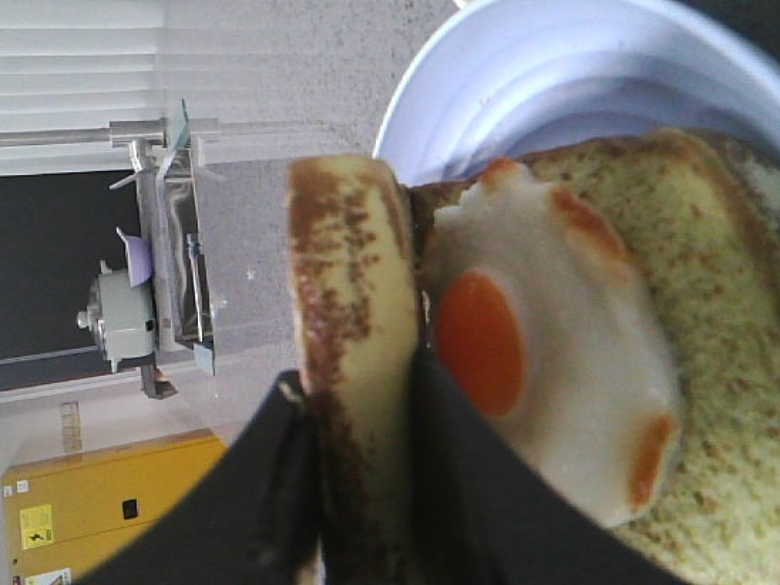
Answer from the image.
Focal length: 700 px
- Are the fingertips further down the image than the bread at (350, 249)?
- Yes.
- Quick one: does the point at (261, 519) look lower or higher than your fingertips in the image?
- Lower.
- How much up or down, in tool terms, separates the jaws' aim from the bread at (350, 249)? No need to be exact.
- 3 centimeters up.
